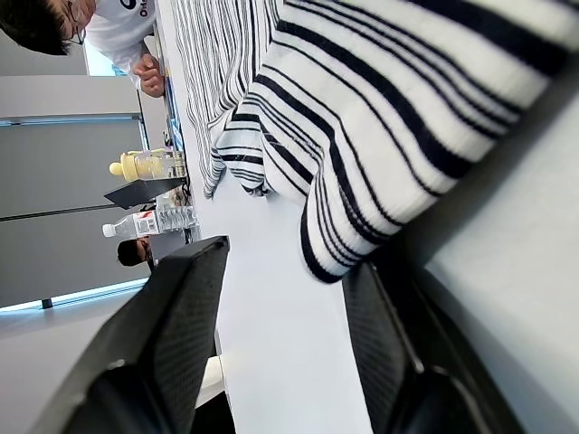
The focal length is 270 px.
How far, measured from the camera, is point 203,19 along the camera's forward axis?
22.9 centimetres

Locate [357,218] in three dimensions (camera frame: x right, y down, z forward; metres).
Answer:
(0.015, -0.003, 0.064)

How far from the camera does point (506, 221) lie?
0.205 ft

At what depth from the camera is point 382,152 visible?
60 mm

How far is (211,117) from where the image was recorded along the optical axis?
0.842 feet

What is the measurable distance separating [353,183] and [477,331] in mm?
48

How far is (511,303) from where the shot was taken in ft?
0.206

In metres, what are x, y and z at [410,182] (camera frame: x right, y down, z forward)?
(0.025, -0.010, 0.058)

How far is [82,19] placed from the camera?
870 millimetres

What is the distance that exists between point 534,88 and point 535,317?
0.048 metres

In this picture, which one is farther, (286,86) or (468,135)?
(286,86)

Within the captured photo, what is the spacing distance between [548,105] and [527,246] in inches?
1.18

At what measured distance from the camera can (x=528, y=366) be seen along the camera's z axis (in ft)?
0.204

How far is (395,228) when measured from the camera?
62mm

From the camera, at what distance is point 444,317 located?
56 mm

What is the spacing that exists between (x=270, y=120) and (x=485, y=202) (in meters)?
0.073

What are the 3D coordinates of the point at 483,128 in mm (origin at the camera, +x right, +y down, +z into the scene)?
(39, -21, 55)

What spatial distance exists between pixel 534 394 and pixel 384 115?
0.239 ft

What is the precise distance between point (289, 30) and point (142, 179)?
815 millimetres

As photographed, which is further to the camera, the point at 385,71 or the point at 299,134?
the point at 299,134

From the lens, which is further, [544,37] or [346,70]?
[346,70]
